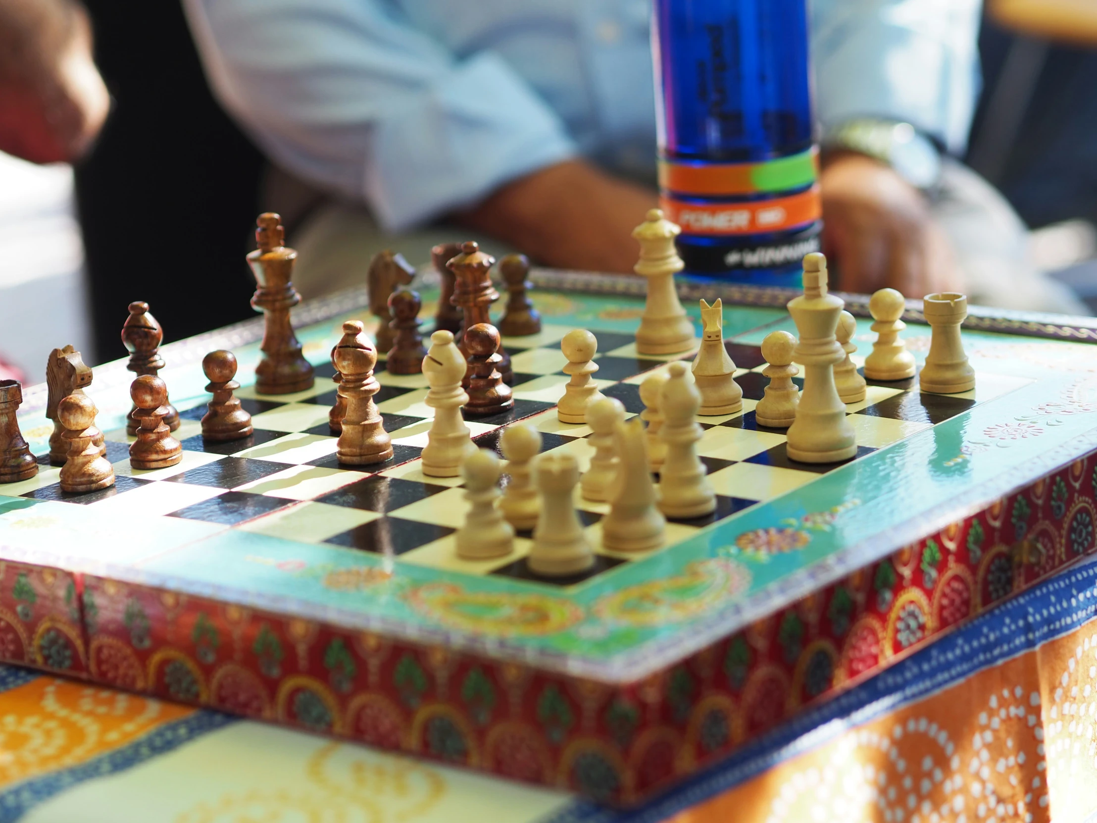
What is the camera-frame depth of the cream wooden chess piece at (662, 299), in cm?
137.2
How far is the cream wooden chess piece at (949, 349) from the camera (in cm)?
126.6
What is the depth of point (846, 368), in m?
1.258
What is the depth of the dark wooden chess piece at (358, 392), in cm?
122.7
